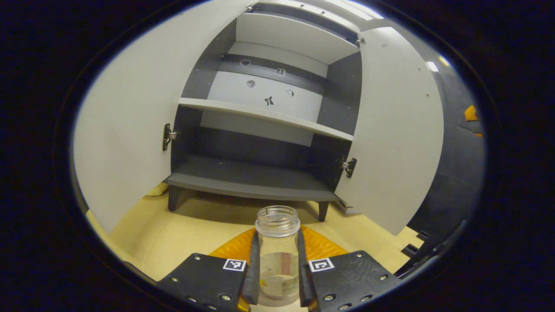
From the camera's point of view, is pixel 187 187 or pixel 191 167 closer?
pixel 187 187

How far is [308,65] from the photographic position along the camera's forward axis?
0.531m

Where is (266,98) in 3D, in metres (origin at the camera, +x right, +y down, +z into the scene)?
(-0.041, -0.292, 0.539)

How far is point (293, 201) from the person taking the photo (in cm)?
53.7

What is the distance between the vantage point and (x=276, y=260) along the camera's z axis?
0.078 metres

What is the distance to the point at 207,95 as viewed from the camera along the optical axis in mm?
463

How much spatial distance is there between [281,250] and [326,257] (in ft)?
0.118

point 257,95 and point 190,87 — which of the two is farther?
point 257,95

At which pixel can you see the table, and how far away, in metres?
(182, 225), 0.264 metres

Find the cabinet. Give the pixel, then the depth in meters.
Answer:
(260,182), 0.397 meters

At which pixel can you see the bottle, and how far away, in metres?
[278,255], 0.082 metres

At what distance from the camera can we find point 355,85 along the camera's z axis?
14.58 inches

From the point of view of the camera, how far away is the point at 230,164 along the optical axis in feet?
1.574

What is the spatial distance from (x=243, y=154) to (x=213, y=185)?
26.3 cm

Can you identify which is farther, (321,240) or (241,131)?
(241,131)

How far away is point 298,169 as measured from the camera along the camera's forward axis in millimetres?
611

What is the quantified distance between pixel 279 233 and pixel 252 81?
60.9cm

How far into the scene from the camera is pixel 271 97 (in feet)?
1.777

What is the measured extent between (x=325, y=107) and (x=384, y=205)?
507mm

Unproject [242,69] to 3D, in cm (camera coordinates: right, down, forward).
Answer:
(-14.9, -43.8, 47.1)
